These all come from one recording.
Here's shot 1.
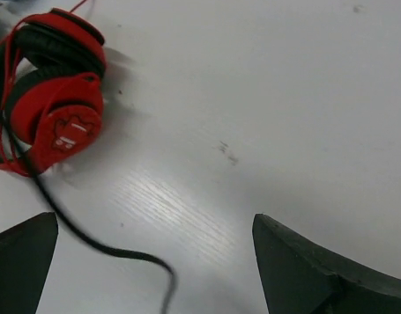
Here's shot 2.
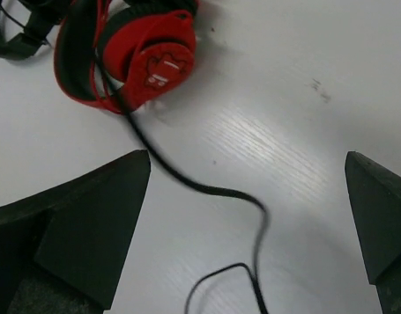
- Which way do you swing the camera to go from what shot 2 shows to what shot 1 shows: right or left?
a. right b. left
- a
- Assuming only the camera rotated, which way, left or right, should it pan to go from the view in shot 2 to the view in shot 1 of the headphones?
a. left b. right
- b
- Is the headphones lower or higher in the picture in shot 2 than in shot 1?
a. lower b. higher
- b
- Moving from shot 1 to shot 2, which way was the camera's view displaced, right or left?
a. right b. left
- b
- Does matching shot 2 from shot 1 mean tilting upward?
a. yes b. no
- b
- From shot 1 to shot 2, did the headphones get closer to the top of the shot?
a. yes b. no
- a
